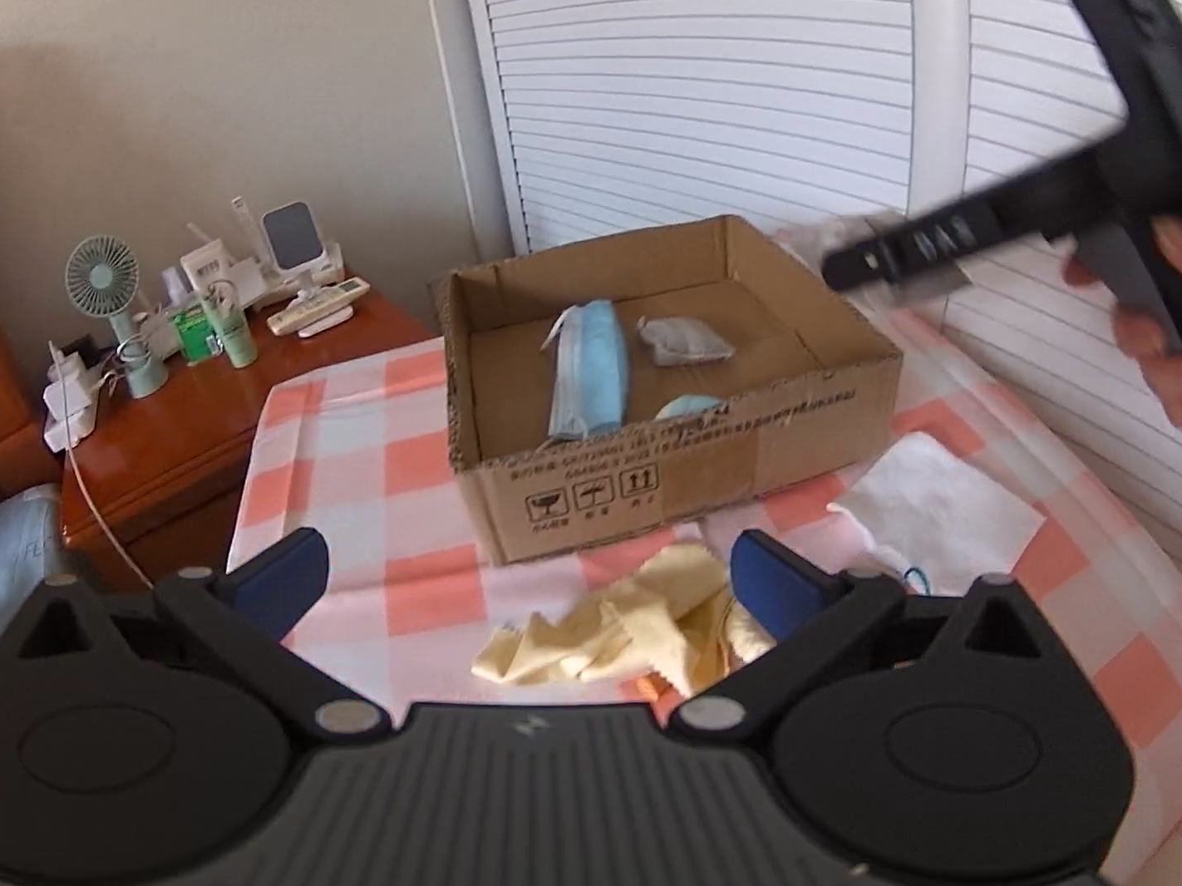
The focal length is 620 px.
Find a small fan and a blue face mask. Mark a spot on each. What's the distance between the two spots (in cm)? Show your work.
Small fan: at (105, 282), depth: about 63.1 cm
Blue face mask: at (590, 370), depth: about 40.7 cm
Offset across the image: about 57.9 cm
Depth offset = 63.1 - 40.7 = 22.4 cm
Distance = sqrt(offset across the image^2 + depth offset^2) = sqrt(57.9^2 + 22.4^2) = 62.1 cm
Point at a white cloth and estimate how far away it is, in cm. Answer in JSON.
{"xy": [944, 503], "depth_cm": 29.9}
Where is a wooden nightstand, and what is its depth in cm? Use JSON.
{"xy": [204, 401], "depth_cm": 65.3}
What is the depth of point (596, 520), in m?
0.324
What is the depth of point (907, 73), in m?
0.419
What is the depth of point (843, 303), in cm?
35.5
